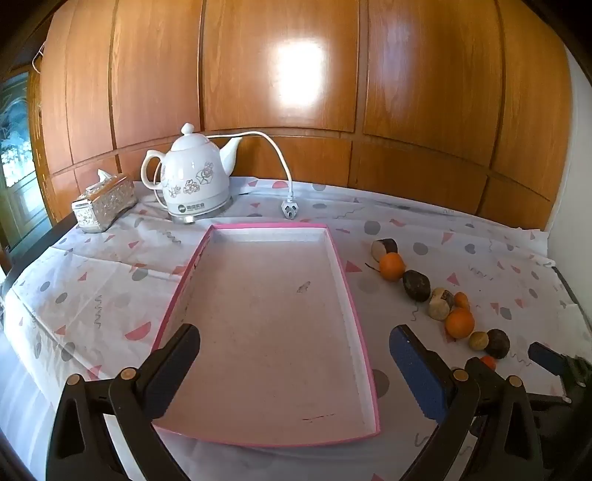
Find the real distance, not the image one, between the spot at 353,326 and the spot at 340,287. (in cm) No need to be exact. Spell it out. six centimetres
Could you work out the distance between the spot at 125,229 and the spot at 396,154? (in cm) No need to be exact. Spell it out. sixty-five centimetres
More than 20 centimetres between the camera and the spot at 396,154? Return a boolean. true
